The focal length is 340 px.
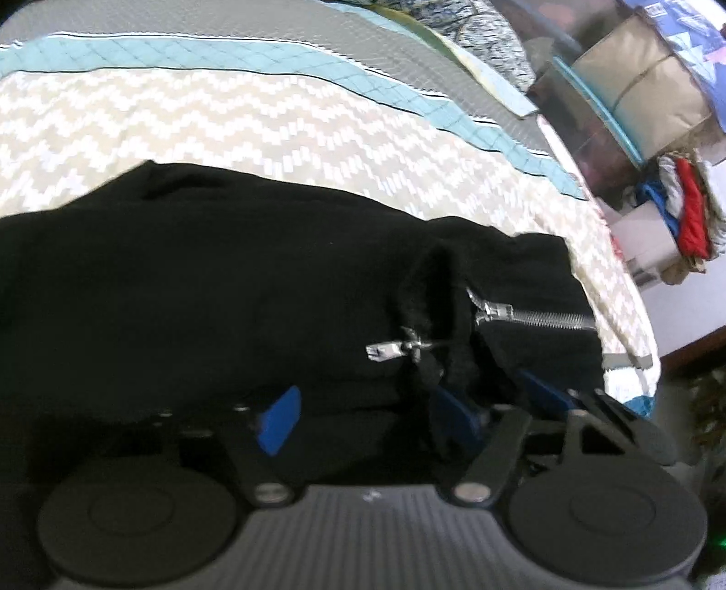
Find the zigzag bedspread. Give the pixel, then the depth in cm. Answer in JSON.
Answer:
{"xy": [252, 129], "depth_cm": 21.0}

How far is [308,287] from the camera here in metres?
0.160

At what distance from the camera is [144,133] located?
173 mm

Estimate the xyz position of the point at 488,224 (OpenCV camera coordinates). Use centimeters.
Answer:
(10.9, -6.3, 28.2)

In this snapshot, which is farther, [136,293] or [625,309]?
[625,309]

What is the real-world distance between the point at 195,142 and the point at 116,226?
94 mm

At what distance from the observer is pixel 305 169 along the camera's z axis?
0.210m

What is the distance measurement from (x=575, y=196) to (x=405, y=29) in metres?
0.411

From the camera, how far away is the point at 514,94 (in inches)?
21.08

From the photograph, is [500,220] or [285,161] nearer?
[285,161]

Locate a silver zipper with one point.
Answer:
(536, 317)

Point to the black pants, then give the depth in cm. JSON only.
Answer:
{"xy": [216, 289], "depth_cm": 14.1}

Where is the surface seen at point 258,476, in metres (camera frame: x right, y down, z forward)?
(-0.022, 0.038, 0.062)

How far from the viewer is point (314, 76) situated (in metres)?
0.268

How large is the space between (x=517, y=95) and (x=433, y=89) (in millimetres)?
294

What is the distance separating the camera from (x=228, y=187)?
165 mm

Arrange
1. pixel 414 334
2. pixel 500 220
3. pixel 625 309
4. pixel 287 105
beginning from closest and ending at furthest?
pixel 414 334, pixel 287 105, pixel 500 220, pixel 625 309

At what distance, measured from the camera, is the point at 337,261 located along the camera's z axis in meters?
0.168

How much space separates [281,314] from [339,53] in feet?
1.081

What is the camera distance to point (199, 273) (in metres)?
0.139
